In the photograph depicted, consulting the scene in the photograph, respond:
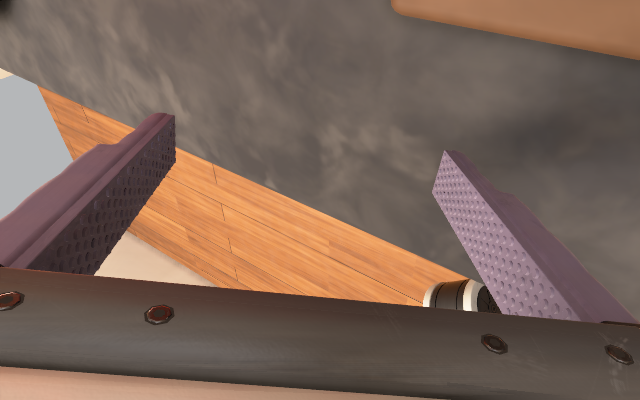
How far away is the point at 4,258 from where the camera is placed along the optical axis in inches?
3.62

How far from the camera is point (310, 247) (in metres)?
1.670

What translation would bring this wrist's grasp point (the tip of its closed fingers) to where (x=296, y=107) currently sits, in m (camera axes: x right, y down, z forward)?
(-0.011, -0.038, 0.068)

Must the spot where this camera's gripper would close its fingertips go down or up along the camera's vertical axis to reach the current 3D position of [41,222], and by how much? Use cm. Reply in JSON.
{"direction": "down", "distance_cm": 2.7}

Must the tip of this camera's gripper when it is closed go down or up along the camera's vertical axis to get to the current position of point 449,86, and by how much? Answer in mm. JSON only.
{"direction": "up", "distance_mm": 34}

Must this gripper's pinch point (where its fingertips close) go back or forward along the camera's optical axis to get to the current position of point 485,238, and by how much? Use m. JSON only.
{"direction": "back", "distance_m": 0.051}

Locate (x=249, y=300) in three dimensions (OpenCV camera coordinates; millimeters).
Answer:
(-13, 18, 76)

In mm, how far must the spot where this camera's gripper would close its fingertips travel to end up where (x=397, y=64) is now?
66

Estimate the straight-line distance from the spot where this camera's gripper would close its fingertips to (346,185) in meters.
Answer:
0.087

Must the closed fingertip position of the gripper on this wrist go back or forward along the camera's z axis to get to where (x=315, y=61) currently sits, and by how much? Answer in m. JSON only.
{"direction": "forward", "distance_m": 0.039}

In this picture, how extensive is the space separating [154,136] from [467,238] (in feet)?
0.435

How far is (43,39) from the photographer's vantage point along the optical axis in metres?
0.416

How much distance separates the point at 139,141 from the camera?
6.38 inches

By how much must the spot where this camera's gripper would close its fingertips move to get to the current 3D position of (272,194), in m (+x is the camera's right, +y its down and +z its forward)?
(-0.176, 0.001, 1.405)

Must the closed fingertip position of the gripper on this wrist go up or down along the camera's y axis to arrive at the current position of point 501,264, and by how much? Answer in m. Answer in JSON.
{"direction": "down", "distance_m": 0.043}

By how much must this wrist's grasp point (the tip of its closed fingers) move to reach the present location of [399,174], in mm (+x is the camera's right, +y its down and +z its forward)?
(53, 6, 51)

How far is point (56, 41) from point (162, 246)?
232.0cm

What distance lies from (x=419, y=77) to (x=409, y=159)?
5.1cm

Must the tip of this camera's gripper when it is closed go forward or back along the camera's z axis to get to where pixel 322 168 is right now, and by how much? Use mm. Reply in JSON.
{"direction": "forward", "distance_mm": 87}

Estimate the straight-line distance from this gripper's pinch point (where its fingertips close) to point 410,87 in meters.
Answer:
0.065
